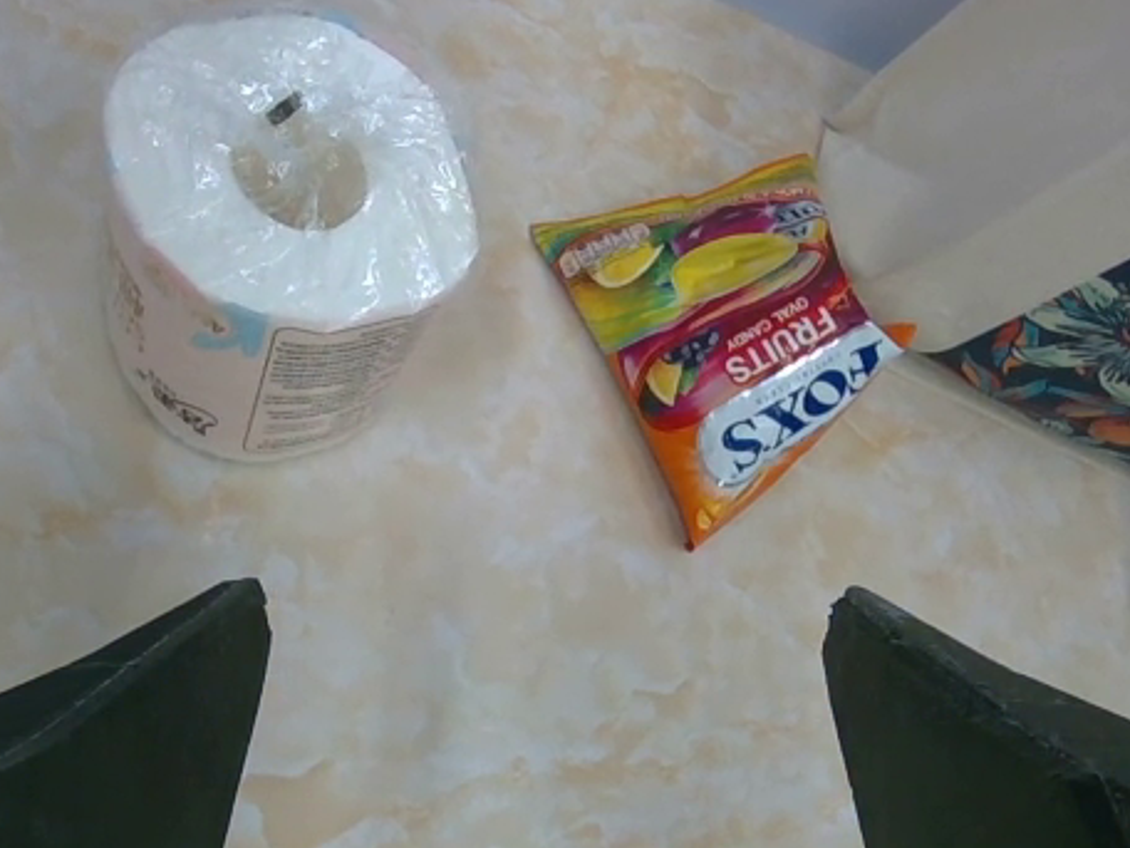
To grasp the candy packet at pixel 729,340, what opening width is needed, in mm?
Roughly 99 mm.
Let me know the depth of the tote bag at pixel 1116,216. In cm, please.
Roughly 36.8 cm.
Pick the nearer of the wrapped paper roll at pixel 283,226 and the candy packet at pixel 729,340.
The wrapped paper roll.
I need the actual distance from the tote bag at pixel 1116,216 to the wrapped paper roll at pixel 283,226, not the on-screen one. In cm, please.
Roughly 31.2 cm.
